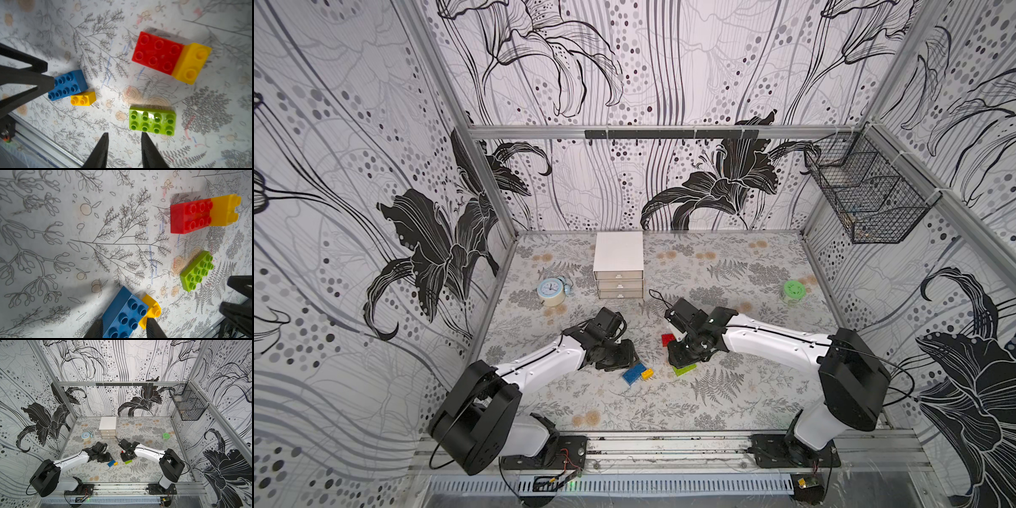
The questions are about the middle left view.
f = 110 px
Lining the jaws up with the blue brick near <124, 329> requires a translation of 0.1 cm right and 2.7 cm down.
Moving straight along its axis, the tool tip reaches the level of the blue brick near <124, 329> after 1.3 cm.
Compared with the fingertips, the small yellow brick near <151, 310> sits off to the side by 3.2 cm right.
